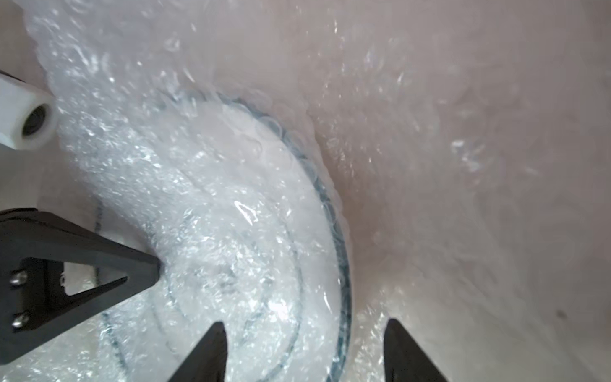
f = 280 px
Operator: Depth estimate for the point at (364, 77), please. I need it in centimeters. Digits only.
Robot: 14
Operator: depth from camera for the point at (489, 333)
I need it in centimeters. Digits only.
Robot: 12
Operator: For this image, determine the depth of the point at (479, 185). I need it in centimeters. Digits only.
Robot: 12
Operator: The point at (279, 16) or the point at (526, 274): which one is farther away from the camera?
Robot: point at (279, 16)
Operator: distance camera the point at (325, 112)
I need it in centimeters. Digits only.
Robot: 14
Operator: distance from camera to the point at (560, 53)? I need it in centimeters. Digits only.
Robot: 11
Operator: How far do you reckon the point at (279, 16) is from the point at (325, 112)? I need it in centimeters. Digits only.
Robot: 6
